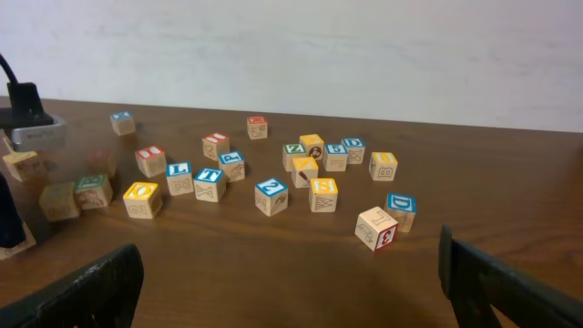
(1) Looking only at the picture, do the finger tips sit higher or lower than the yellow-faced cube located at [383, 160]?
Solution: Lower.
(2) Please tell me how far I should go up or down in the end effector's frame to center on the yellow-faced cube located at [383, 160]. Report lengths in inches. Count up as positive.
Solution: -3.7
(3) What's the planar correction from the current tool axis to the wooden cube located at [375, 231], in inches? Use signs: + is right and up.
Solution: 3.4, -4.6
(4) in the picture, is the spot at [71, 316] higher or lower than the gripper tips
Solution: Lower.
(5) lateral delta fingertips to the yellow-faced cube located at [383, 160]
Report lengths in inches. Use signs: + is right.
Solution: 5.1
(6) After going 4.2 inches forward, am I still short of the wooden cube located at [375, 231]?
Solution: Yep.
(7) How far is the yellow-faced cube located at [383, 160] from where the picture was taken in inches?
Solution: 16.0
